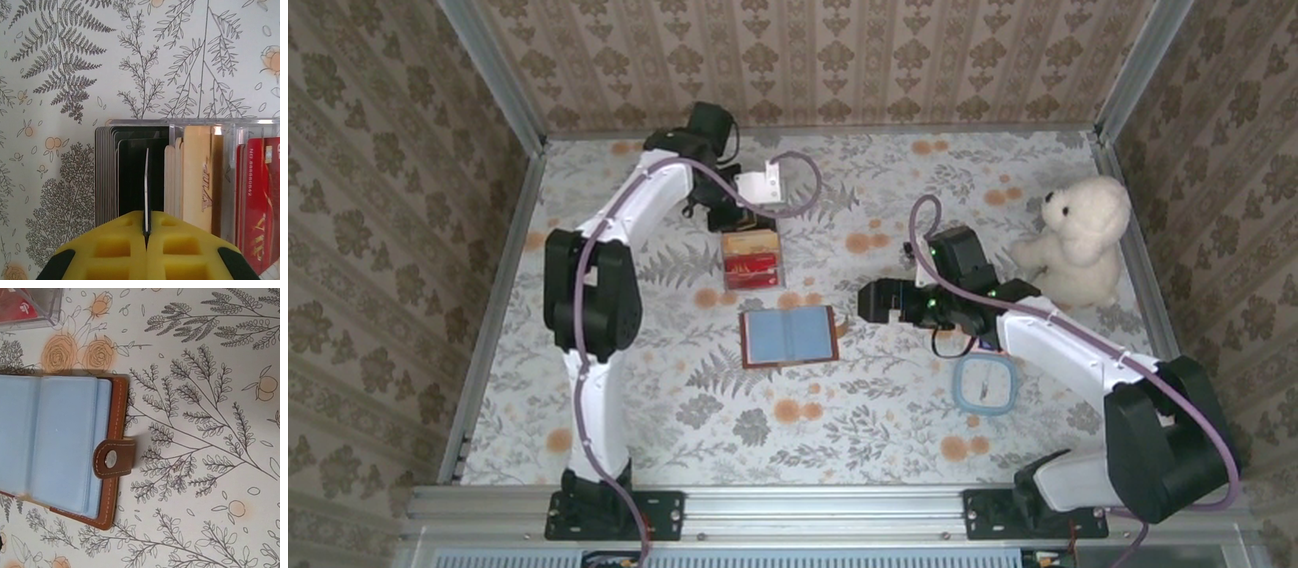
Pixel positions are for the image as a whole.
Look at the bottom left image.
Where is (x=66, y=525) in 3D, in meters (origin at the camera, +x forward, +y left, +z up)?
(0.236, 0.055, -0.074)

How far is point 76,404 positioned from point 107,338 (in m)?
0.05

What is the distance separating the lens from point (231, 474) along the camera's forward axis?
0.562 ft

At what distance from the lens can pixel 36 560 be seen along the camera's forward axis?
25.2 cm

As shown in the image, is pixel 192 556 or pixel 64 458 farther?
pixel 64 458

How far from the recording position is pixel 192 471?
0.603ft

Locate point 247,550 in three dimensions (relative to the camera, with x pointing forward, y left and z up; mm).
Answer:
(166, -58, -65)

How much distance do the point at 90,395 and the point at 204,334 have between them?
8.6 cm

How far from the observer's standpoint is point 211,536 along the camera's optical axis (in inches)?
6.97

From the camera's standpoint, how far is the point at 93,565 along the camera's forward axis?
0.22 meters

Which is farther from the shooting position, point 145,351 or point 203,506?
point 145,351

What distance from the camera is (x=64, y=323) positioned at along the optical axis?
0.798 feet

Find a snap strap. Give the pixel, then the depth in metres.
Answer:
(115, 457), 0.182 metres

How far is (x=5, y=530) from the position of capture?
10.79 inches

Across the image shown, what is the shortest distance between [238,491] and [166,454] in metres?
0.05

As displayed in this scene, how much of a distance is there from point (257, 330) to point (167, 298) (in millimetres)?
64

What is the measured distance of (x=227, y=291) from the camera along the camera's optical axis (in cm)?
17.4

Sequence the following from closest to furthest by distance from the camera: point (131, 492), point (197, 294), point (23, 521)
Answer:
point (197, 294), point (131, 492), point (23, 521)
